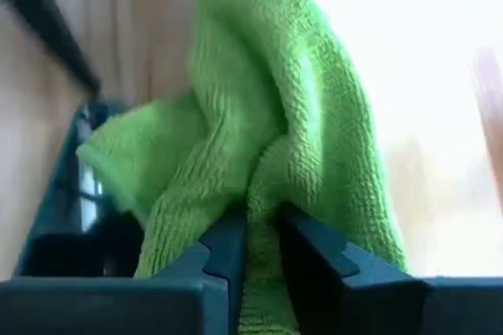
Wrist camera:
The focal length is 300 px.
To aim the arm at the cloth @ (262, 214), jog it 0.1 inches to the left and 0.3 inches up.
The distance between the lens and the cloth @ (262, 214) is 3.8 inches.
